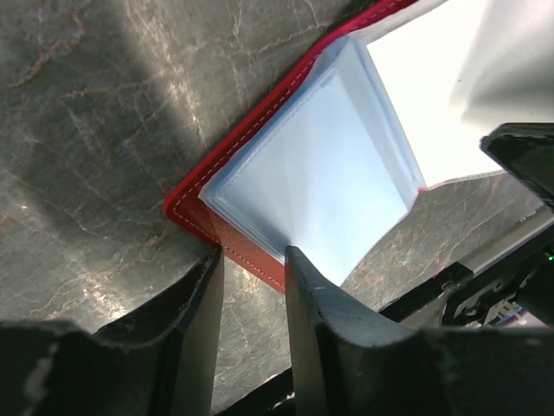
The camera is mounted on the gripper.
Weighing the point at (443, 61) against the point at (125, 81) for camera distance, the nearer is the point at (125, 81).
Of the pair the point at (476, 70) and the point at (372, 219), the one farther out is the point at (372, 219).
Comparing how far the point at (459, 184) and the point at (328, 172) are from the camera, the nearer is the point at (328, 172).
